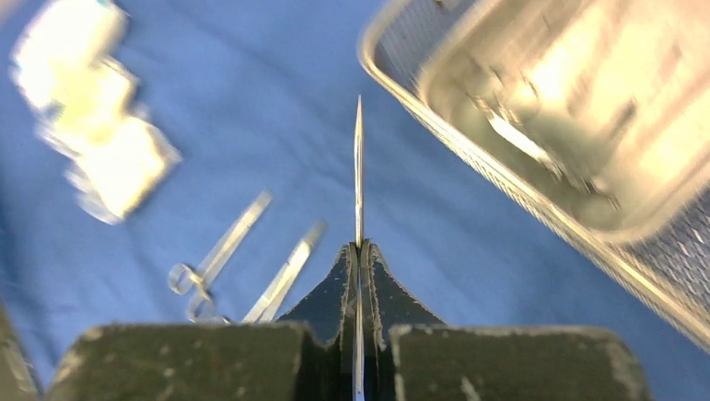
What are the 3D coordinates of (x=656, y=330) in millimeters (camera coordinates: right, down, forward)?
(170, 73, 217)

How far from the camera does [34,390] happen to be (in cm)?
39.4

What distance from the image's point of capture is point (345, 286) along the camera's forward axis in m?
0.099

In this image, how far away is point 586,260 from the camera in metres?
0.238

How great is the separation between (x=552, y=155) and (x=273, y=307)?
0.761 ft

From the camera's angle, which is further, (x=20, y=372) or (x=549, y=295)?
(x=20, y=372)

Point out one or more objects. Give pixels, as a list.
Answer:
- thin instrument (358, 169)

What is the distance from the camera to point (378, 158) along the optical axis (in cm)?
31.0

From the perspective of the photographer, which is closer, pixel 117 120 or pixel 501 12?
pixel 501 12

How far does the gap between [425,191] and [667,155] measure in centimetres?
14.8

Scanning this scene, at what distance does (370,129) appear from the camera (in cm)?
31.9

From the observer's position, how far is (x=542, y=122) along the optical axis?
0.863 ft

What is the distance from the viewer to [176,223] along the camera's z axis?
0.375 meters

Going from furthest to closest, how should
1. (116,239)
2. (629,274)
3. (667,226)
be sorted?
(116,239) → (667,226) → (629,274)

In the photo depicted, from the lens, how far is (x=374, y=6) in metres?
0.347

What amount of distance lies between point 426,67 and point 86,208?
1.278 feet

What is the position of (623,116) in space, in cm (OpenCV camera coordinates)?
(16.9, -5.3, 24.5)

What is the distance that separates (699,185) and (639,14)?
11.9 centimetres
